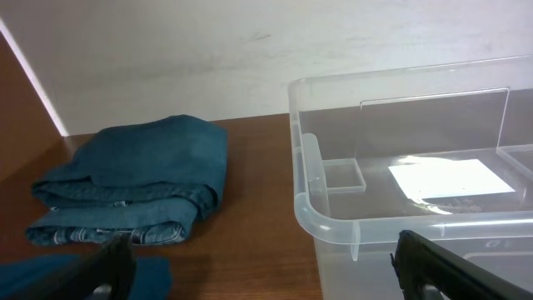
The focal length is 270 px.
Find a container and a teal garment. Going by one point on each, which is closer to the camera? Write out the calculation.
Container: pixel (411, 136), depth ≈ 39.8 cm
Teal garment: pixel (137, 186), depth ≈ 35.6 cm
Comparison: 35.6 < 39.8
Answer: teal garment
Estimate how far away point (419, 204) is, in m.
0.323
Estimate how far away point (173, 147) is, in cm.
41.4
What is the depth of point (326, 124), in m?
0.395
